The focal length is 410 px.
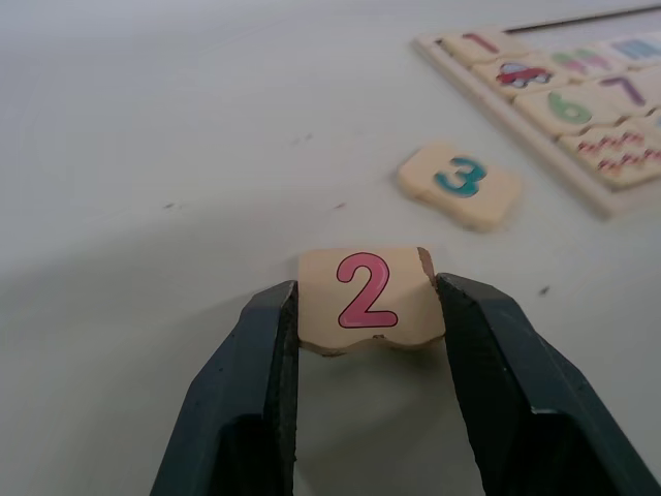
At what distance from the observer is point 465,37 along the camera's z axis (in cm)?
20.0

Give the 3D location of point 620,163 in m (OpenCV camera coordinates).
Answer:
(0.102, -0.030, 0.142)

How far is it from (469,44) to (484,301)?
0.16 meters

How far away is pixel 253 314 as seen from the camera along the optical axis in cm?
7.7

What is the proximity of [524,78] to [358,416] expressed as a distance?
161mm

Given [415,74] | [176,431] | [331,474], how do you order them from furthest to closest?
[415,74] → [331,474] → [176,431]

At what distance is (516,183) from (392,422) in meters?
0.09

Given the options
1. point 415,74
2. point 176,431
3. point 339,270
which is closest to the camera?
point 176,431

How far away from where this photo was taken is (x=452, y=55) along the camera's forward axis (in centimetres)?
19.0

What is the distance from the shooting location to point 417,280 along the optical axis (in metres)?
0.10

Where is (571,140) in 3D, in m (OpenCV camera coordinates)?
(0.089, -0.040, 0.150)

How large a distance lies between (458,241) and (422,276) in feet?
0.09

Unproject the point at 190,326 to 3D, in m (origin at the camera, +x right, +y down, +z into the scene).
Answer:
(-0.035, 0.020, 0.101)

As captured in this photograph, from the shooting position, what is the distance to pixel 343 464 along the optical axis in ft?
0.27

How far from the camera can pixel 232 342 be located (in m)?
0.07

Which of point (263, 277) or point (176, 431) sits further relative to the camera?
point (263, 277)

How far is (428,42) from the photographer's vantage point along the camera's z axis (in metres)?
0.20

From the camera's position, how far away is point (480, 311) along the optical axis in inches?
2.95

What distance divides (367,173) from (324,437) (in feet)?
0.28

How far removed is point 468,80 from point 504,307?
0.14 metres

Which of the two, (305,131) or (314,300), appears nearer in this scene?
(314,300)

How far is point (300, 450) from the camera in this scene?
0.274 feet

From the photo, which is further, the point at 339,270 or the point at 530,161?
the point at 530,161
